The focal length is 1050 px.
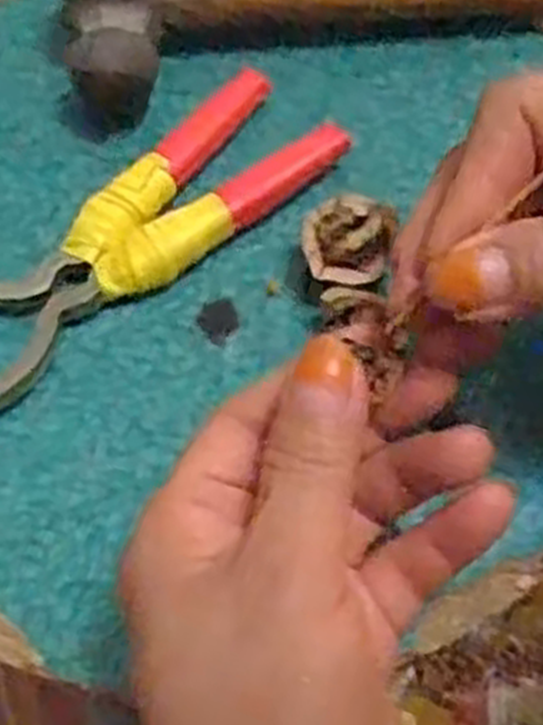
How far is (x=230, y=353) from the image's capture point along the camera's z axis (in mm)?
326

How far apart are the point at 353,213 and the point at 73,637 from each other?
151 mm

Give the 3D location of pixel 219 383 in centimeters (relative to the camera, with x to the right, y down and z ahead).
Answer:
(-1.6, 0.6, 32.1)

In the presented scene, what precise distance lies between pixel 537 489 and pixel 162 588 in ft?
0.411

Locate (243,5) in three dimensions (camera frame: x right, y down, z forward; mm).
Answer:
(-10, -126, 367)

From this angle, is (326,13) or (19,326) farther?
(326,13)

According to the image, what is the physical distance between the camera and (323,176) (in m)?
0.351

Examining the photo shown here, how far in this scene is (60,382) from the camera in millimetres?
322

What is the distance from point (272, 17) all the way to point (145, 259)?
0.357ft

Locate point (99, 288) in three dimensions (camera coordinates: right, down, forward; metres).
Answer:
(-0.054, -0.023, 0.326)

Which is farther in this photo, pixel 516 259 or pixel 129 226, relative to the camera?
pixel 129 226

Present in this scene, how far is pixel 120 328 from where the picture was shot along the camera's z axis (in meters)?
0.330

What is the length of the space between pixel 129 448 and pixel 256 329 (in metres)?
0.055

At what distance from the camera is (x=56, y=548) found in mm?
298

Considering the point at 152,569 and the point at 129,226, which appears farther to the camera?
the point at 129,226

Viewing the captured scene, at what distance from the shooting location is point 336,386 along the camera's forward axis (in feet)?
0.806

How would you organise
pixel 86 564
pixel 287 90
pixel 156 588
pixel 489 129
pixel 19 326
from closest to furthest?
pixel 156 588 → pixel 489 129 → pixel 86 564 → pixel 19 326 → pixel 287 90

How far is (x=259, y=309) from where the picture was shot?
13.11 inches

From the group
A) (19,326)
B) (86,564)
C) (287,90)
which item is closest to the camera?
(86,564)

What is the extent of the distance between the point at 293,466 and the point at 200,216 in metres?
0.121

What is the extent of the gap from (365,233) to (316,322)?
0.031 meters

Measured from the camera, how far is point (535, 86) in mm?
251

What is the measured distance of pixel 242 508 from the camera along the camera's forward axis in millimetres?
253
